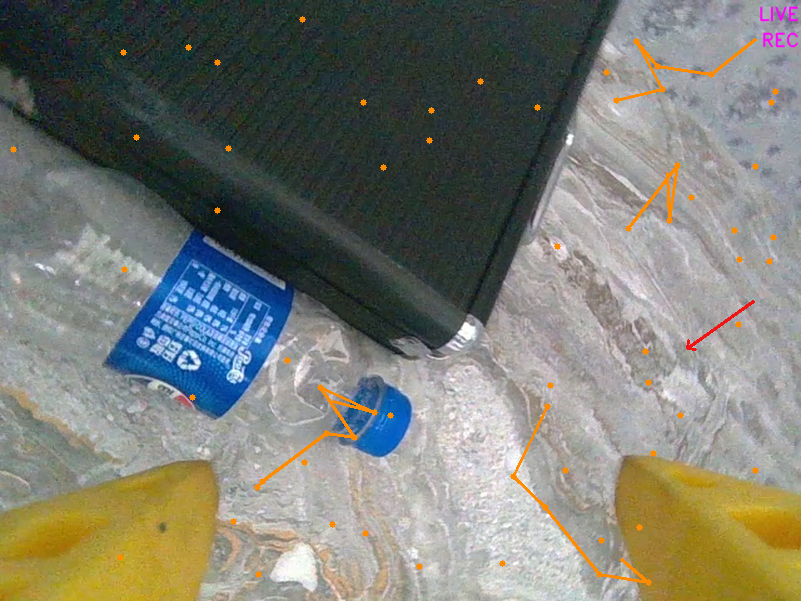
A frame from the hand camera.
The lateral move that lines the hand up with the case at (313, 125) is 0.037 meters left.
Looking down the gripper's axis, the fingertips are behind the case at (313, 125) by 0.120 meters.
